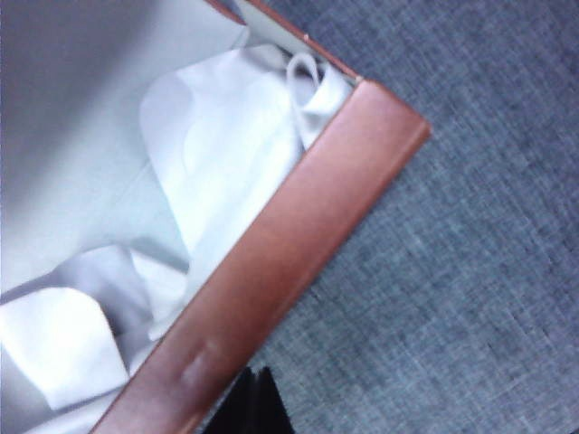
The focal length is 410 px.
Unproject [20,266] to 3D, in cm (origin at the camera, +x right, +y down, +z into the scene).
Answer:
(-8.5, 1.6, 12.8)

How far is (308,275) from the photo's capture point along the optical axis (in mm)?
95

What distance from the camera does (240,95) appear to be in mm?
118

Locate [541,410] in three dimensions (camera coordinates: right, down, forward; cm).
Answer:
(7.7, 6.1, 12.9)

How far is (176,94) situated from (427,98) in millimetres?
75

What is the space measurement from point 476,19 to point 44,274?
5.98 inches

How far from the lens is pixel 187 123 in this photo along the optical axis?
0.122 meters

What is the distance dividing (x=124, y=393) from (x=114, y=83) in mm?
89

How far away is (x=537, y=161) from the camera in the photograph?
0.408ft

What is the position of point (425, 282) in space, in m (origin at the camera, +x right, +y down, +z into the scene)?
(0.040, 0.021, 0.126)

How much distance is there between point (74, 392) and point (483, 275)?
12.3cm

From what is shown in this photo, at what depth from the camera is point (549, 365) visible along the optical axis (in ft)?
0.420

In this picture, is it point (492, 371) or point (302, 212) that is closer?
point (302, 212)

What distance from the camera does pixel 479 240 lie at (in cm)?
12.6

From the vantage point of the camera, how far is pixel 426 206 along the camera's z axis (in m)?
0.125

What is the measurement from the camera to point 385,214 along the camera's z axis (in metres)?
0.126

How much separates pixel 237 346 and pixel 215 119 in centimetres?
6.4

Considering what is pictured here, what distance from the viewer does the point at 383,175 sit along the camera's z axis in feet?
0.303

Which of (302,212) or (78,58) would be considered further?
(78,58)

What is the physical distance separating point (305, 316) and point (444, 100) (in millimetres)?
78
